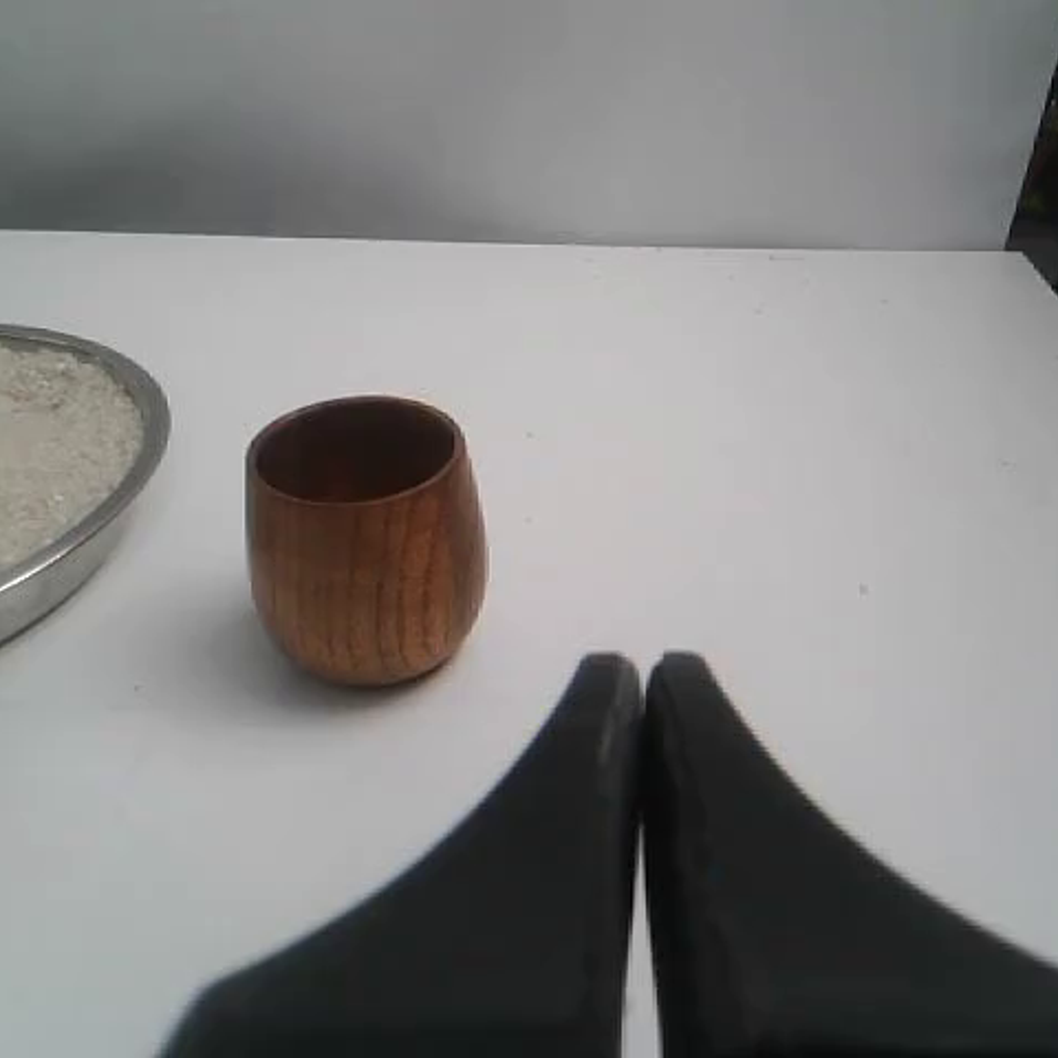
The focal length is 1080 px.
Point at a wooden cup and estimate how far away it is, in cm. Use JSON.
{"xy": [364, 541], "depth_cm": 31.6}
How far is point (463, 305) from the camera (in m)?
0.609
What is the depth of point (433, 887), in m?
0.071
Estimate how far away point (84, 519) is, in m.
0.381
